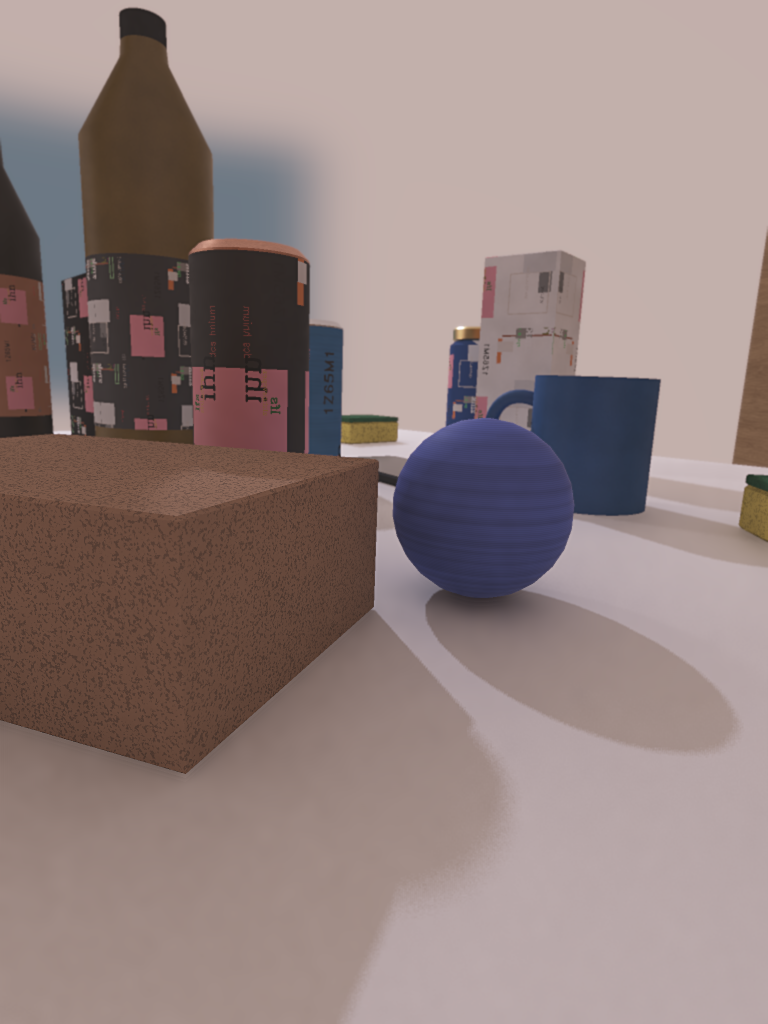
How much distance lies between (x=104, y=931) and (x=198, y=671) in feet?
0.149

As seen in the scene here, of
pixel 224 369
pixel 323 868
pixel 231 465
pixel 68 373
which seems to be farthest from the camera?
pixel 68 373

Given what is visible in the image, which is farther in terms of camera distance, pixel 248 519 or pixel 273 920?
pixel 248 519

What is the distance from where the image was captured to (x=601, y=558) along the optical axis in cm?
29.7

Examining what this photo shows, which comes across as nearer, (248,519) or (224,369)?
(248,519)

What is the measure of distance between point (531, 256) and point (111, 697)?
0.586 meters

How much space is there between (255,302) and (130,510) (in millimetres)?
166

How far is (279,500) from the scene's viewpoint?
0.488ft

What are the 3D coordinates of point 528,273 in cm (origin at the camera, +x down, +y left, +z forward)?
(-23.1, -14.0, 60.5)

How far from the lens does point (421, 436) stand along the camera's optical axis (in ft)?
3.074

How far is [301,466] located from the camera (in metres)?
0.186

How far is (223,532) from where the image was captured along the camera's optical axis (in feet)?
0.420

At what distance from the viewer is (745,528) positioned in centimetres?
36.5

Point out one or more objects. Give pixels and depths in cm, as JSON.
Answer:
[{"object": "mug", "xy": [595, 435], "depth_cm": 38.9}, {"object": "sponge", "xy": [368, 429], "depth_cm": 79.8}]

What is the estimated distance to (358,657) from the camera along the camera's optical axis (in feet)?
0.596

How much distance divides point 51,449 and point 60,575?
94 mm

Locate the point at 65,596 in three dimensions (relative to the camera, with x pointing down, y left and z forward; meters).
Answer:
(0.017, 0.065, 0.127)

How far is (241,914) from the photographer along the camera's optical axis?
93 millimetres
